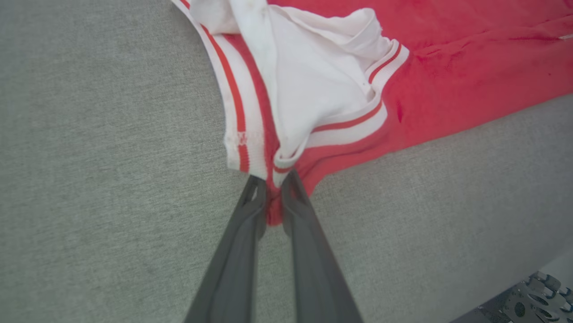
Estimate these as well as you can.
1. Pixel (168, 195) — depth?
14.0 cm.
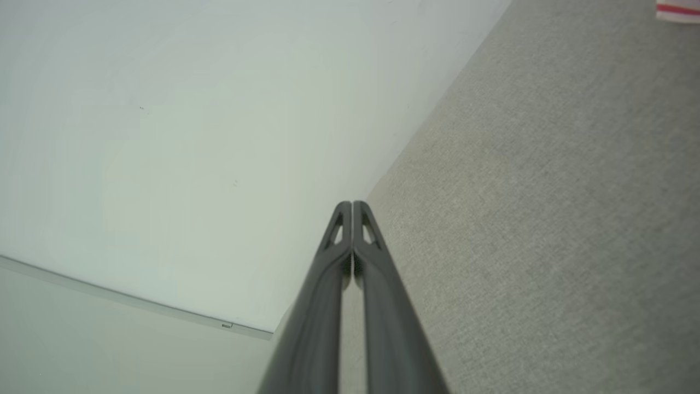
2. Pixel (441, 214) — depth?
26.4 cm.
